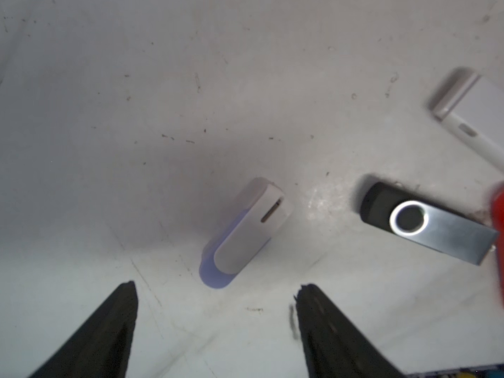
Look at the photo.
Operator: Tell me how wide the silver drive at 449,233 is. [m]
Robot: 0.017 metres
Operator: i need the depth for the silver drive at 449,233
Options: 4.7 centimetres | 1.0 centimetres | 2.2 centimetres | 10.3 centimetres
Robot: 10.3 centimetres
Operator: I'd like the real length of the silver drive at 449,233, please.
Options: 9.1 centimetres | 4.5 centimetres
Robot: 4.5 centimetres
